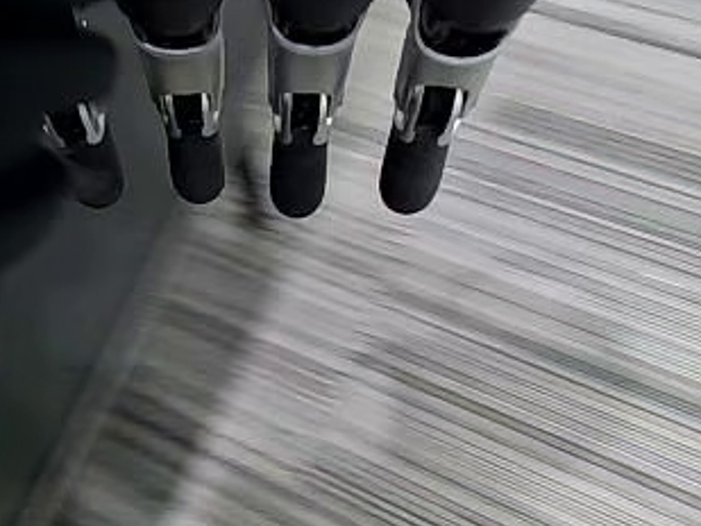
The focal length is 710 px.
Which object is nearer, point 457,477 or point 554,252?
point 457,477

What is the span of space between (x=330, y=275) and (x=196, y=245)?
13.2 cm

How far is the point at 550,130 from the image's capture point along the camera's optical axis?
0.72 m

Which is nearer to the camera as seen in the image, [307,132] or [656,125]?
[307,132]

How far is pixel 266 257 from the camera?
2.206 feet

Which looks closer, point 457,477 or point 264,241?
point 457,477

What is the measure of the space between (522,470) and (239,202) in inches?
13.88

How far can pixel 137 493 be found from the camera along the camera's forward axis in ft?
1.91

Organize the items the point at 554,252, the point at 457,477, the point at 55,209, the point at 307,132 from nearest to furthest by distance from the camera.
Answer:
the point at 55,209, the point at 307,132, the point at 457,477, the point at 554,252

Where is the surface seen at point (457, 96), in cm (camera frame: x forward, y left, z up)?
(15.4, -2.1, 3.3)

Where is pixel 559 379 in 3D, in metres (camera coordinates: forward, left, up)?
(0.623, -0.173, -0.100)

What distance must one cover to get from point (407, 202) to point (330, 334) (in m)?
0.46

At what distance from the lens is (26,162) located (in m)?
0.07

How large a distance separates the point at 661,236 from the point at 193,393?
42.9 cm

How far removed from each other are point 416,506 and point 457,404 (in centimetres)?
9.3

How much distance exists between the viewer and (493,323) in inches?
25.30

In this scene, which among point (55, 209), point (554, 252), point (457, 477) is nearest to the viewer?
point (55, 209)

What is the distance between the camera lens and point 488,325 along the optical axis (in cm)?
64.2

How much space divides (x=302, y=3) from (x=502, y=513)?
0.53 metres

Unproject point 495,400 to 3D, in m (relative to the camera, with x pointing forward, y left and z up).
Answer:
(0.615, -0.121, -0.117)

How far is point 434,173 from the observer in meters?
0.18

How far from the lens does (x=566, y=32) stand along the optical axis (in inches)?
30.03

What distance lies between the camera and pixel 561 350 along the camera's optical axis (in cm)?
63.3
